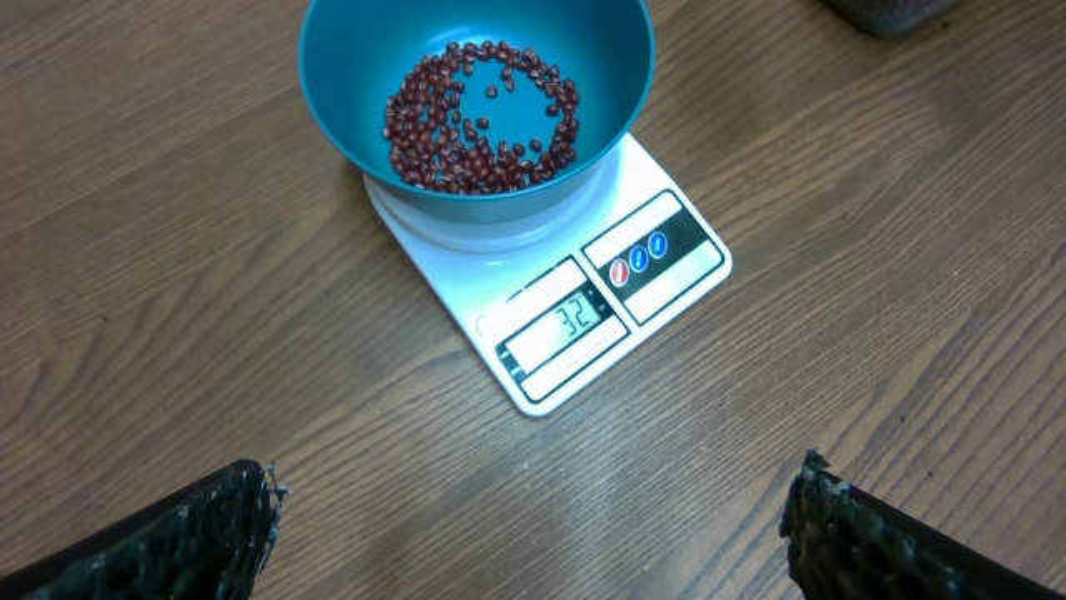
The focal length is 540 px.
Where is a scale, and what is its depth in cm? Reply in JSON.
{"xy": [563, 282], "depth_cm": 30.3}
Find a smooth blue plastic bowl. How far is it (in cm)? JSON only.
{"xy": [368, 39], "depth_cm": 29.3}
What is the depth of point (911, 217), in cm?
34.2
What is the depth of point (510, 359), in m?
0.291
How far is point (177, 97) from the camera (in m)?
0.363
